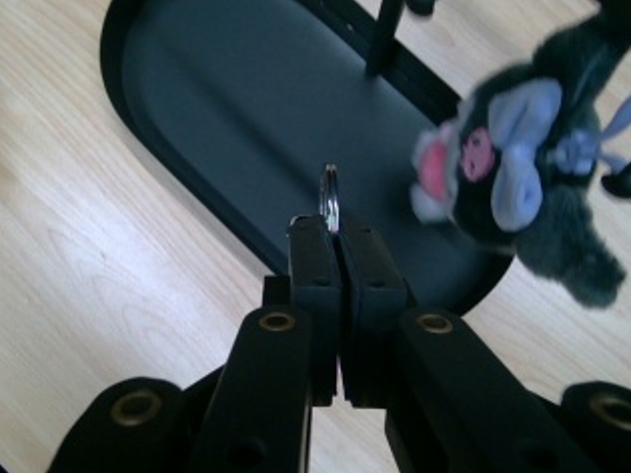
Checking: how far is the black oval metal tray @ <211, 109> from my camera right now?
approx. 11.5 in
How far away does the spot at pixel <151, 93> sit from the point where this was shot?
approx. 11.6 in
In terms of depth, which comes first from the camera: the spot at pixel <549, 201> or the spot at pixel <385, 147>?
the spot at pixel <549, 201>
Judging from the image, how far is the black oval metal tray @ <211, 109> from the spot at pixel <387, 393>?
approx. 10.1 in
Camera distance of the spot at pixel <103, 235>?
approx. 11.5 in
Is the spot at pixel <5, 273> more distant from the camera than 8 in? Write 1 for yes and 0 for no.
1
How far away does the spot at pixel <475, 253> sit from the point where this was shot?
approx. 11.3 in
